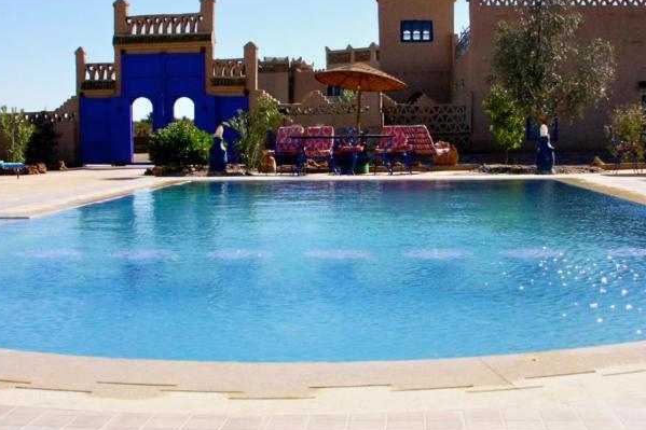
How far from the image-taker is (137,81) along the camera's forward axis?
26557mm

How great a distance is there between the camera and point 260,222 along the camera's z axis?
11187 millimetres

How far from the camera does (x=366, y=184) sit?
17042 mm

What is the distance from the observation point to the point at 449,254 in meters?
8.28

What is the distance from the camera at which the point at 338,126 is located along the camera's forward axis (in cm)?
2403

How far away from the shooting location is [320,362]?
462 cm

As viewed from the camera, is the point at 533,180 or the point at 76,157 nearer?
the point at 533,180

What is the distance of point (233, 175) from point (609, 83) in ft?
40.5

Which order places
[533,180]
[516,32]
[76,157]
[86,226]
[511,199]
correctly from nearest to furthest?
[86,226] → [511,199] → [533,180] → [516,32] → [76,157]

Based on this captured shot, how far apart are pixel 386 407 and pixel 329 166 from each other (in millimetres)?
16904

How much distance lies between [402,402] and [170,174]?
58.6 ft

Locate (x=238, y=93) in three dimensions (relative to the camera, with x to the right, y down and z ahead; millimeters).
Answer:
(-2722, -3962, 25720)

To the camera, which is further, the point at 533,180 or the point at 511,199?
the point at 533,180

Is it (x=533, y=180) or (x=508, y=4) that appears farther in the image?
(x=508, y=4)

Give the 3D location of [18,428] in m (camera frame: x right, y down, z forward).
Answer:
(-1.18, 0.83, 3.21)

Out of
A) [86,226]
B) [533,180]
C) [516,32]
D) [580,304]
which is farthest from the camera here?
[516,32]

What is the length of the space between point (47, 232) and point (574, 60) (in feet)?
55.0

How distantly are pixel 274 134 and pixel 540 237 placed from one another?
15.5 metres

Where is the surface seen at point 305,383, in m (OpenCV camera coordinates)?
(-0.08, 0.83, 3.99)

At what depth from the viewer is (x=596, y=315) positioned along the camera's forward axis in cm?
570

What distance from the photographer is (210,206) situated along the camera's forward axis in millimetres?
13514

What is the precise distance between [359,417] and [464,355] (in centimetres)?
173

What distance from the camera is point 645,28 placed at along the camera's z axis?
79.5 feet
